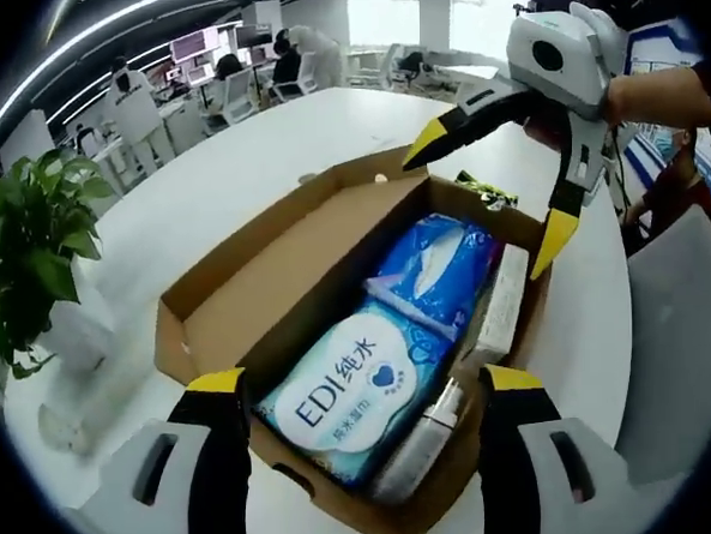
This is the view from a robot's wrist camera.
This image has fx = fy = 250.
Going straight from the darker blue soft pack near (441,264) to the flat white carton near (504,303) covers 2.7 inches.
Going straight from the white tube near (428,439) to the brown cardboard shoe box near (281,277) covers 7.0 inches.
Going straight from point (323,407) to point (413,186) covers 8.7 inches.
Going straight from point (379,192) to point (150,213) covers 20.7 inches.
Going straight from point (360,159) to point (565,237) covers 10.7 inches.
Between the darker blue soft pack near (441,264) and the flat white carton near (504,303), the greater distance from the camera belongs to the darker blue soft pack.
